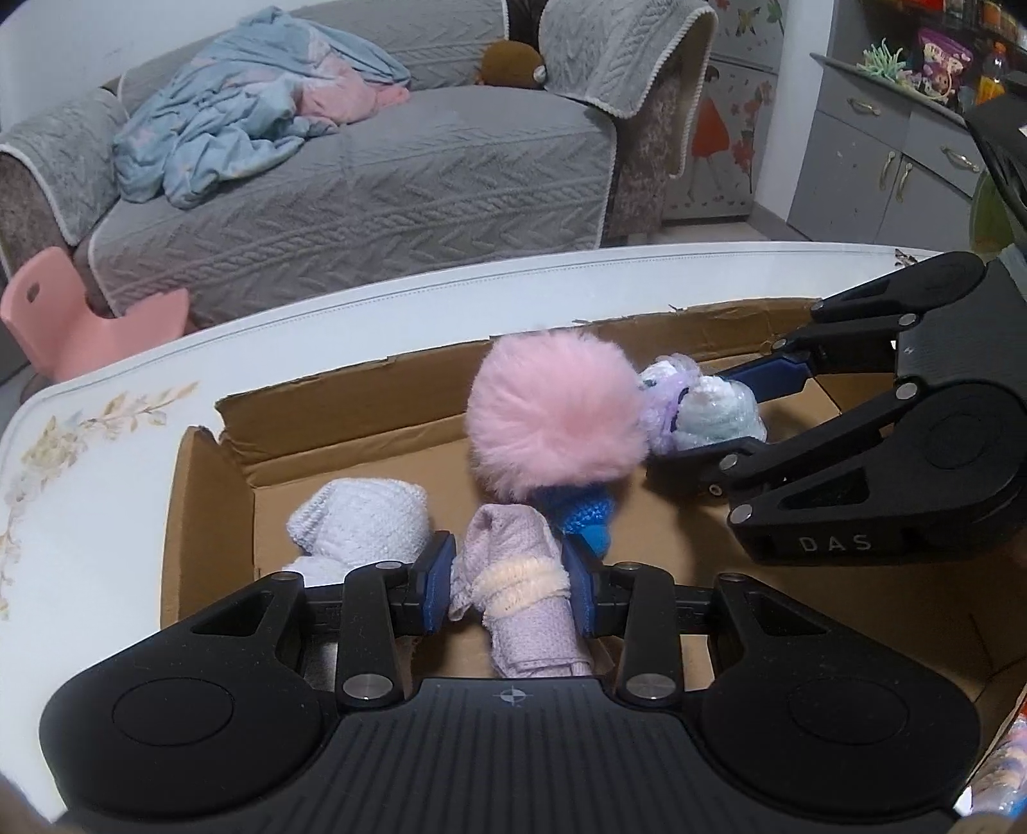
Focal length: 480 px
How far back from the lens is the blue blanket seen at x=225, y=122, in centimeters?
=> 69.3 centimeters or so.
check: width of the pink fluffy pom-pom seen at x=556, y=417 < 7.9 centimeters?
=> yes
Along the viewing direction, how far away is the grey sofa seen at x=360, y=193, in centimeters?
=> I'd estimate 80.2 centimeters.
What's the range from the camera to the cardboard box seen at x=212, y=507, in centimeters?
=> It's roughly 15.6 centimeters from the lens.
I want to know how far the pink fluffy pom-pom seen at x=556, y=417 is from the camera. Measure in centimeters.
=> 15.6 centimeters, roughly.
